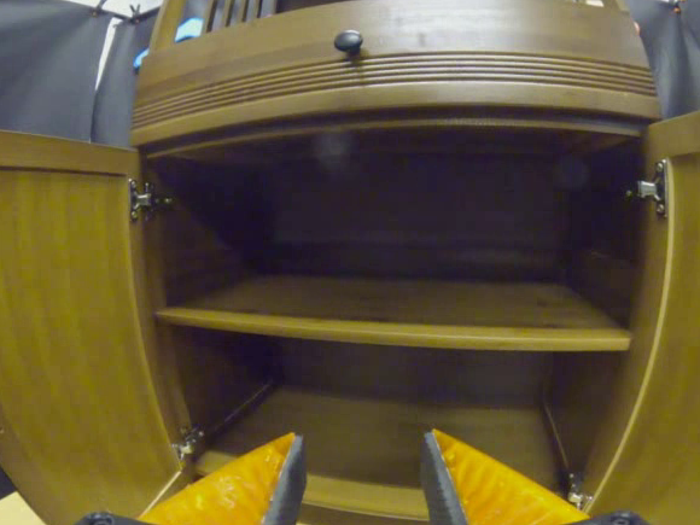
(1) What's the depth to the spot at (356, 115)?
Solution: 301 mm
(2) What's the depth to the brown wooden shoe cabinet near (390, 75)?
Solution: 282 mm
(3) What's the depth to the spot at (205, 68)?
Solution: 327 mm
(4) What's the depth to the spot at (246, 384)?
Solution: 632 mm
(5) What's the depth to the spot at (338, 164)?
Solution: 620 mm
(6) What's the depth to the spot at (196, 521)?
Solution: 75 mm
